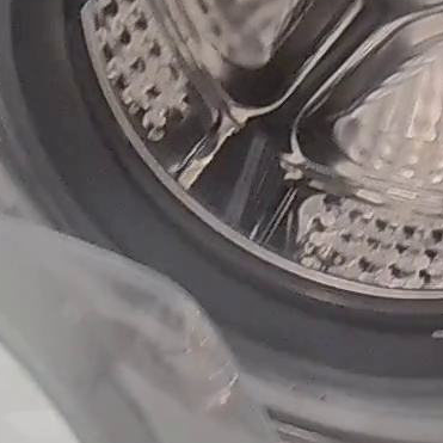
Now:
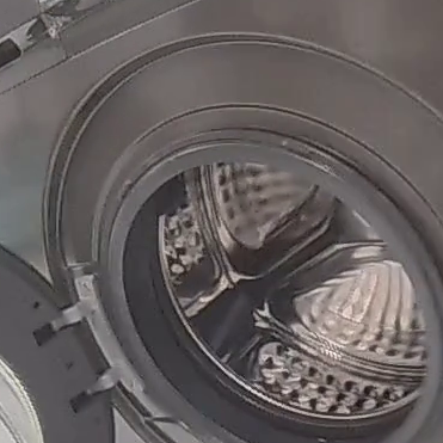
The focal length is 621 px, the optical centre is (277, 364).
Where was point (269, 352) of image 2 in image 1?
[313, 212]
